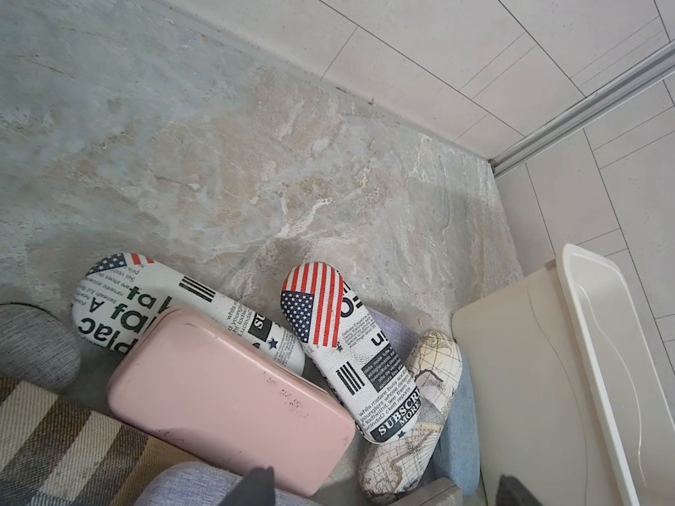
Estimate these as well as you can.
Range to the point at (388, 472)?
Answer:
30.7 cm
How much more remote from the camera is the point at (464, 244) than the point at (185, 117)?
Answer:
20.1 cm
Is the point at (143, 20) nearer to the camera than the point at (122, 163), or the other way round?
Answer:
The point at (122, 163)
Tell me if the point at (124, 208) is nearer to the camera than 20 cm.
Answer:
Nope
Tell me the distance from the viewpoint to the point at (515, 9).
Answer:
44.8 cm
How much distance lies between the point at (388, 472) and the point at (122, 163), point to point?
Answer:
32.0 cm
